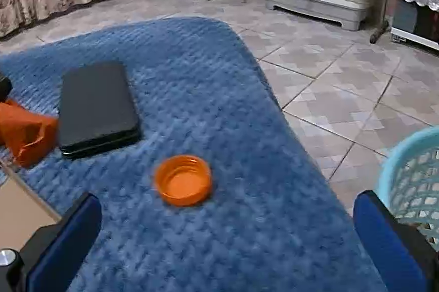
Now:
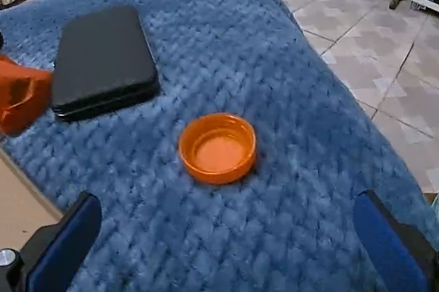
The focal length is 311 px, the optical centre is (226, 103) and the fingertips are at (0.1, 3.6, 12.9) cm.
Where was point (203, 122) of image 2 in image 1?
[173, 161]
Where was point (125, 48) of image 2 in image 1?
[114, 100]
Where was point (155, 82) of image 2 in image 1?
[138, 129]
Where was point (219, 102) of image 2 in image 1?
[185, 146]
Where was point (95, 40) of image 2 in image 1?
[90, 92]
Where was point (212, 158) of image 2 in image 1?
[179, 187]
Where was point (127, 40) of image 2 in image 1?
[115, 93]
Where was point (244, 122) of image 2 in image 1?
[202, 161]
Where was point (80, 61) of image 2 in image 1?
[79, 110]
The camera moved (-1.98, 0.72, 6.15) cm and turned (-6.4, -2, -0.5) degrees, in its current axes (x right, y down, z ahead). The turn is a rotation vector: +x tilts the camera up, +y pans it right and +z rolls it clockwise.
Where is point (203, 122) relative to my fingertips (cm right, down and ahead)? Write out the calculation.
In image 1: (173, 161)
Lens distortion: too large to triangulate
Depth ≈ 16.9 cm
Right of the camera = (x − centre x) × depth ÷ focal length = (203 − 226) × 16.9 ÷ 311 = -1.2 cm
Down from the camera = (y − centre y) × depth ÷ focal length = (122 − 103) × 16.9 ÷ 311 = 1.0 cm
Offset = (right, down, depth) − fingertips = (-1.2, 1.0, 16.9) − (0.1, 3.6, 12.9) = (-1.3, -2.6, 4.0) cm
If I closed now, would that point be between the fingertips? no
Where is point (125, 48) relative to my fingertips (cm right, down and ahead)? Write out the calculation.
In image 1: (114, 100)
Lens distortion: too large to triangulate
Depth ≈ 22.7 cm
Right of the camera ≈ -7.7 cm
Down from the camera ≈ -4.2 cm
Offset = (right, down, depth) − fingertips = (-7.7, -4.2, 22.7) − (0.1, 3.6, 12.9) = (-7.8, -7.8, 9.8) cm
If I closed now, would that point be between the fingertips? no
